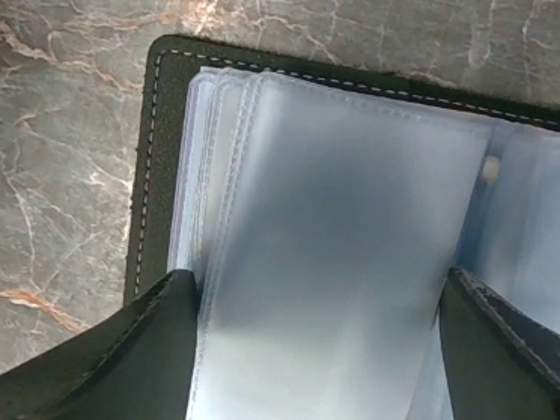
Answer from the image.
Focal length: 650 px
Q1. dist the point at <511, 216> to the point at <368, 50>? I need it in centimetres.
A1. 4.7 centimetres

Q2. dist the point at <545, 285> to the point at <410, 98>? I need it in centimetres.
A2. 5.0 centimetres

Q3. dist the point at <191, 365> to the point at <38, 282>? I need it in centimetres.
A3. 5.8 centimetres

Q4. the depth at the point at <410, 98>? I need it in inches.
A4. 5.6 inches

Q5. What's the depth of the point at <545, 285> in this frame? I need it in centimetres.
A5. 13.5 centimetres

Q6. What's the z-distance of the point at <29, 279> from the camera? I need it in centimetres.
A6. 17.3 centimetres

